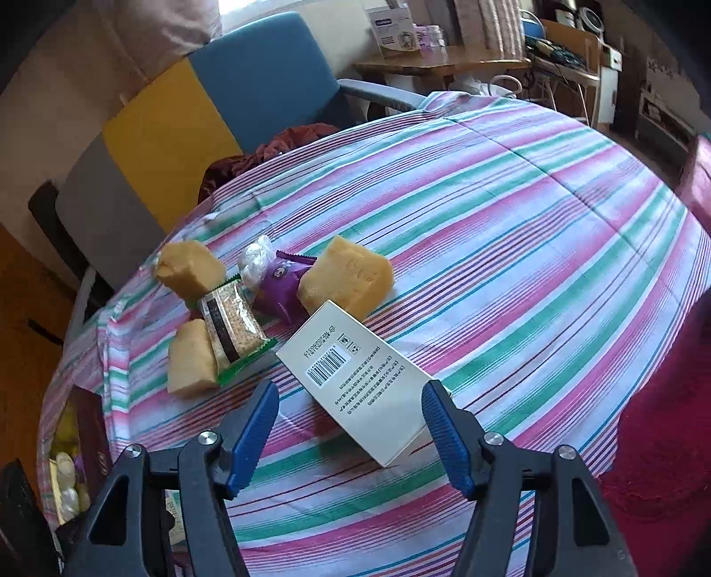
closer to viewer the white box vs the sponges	white box
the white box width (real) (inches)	2.0
